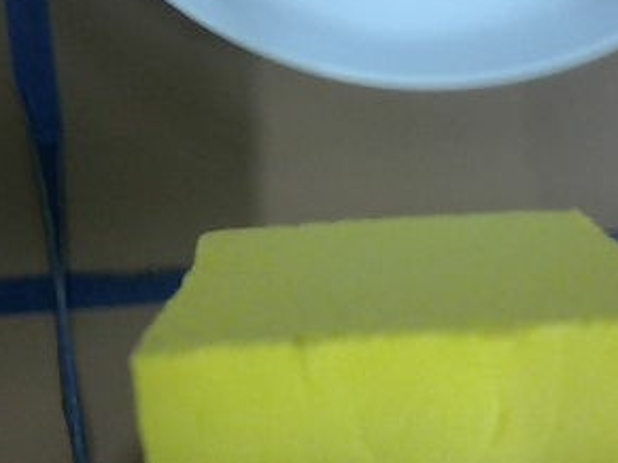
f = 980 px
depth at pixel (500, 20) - 22.3 centimetres.
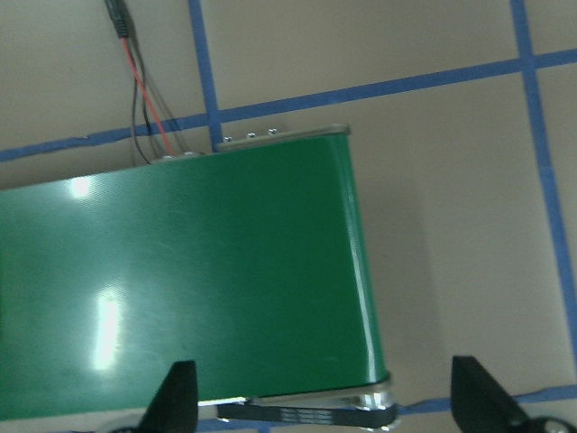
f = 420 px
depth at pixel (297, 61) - 32.0 centimetres.
